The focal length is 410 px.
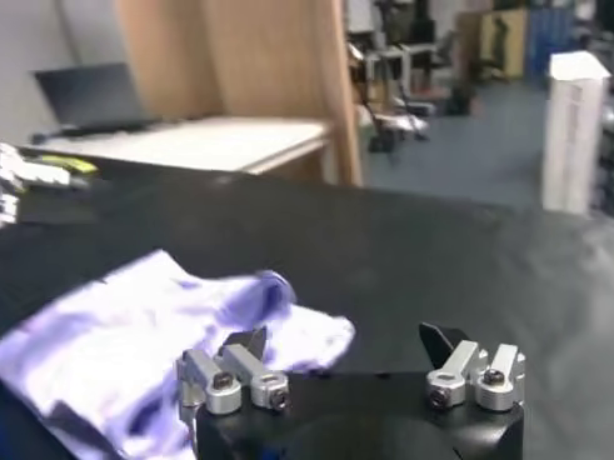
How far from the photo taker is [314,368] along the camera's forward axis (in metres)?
0.331

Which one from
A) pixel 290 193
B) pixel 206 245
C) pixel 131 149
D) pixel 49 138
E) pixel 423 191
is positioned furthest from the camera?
pixel 423 191

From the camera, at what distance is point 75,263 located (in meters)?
0.606

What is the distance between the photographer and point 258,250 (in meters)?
0.565

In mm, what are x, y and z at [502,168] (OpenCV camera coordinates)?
(1479, -468, 3050)

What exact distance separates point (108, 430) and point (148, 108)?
229.8cm

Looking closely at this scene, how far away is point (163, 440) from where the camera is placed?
286 millimetres

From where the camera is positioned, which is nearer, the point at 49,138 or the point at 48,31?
the point at 49,138

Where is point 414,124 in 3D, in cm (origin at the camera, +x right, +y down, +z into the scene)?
(111.8, -109.1, 422.9)

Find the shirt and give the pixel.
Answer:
(128, 339)

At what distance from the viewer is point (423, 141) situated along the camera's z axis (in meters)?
4.007

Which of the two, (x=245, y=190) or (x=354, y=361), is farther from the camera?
(x=245, y=190)

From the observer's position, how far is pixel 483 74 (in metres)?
6.000

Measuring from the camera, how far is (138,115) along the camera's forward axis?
1.717 m

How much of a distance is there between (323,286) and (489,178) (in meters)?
2.799

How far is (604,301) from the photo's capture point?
1.211 feet

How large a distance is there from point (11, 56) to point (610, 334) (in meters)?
3.728

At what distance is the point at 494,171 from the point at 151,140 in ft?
8.100
